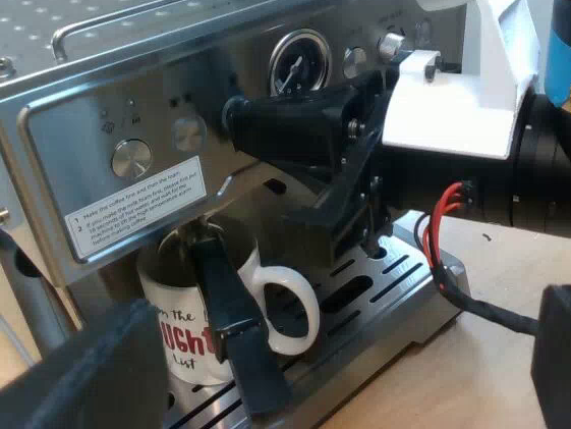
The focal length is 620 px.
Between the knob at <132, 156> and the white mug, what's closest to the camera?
knob
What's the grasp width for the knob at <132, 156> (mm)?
18
